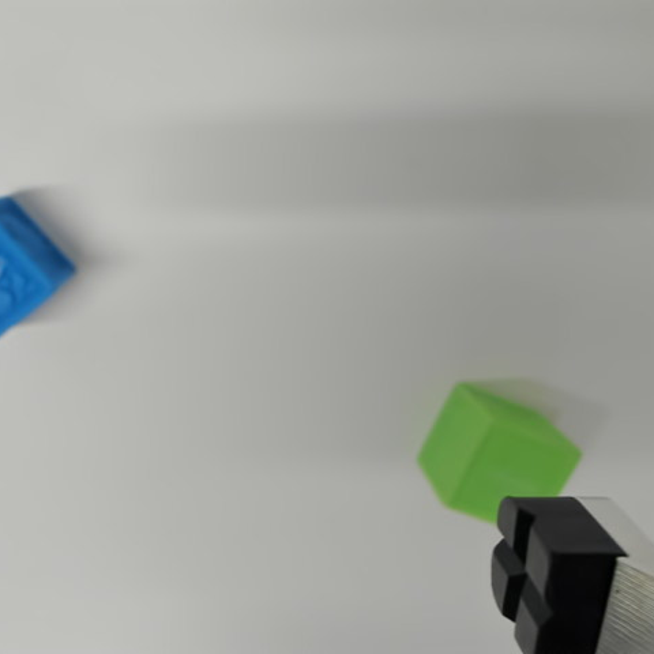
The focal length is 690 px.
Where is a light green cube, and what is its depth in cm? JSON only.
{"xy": [491, 448], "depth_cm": 36.0}
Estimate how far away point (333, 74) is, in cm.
35.9
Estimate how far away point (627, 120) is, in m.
0.37
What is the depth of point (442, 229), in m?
0.38
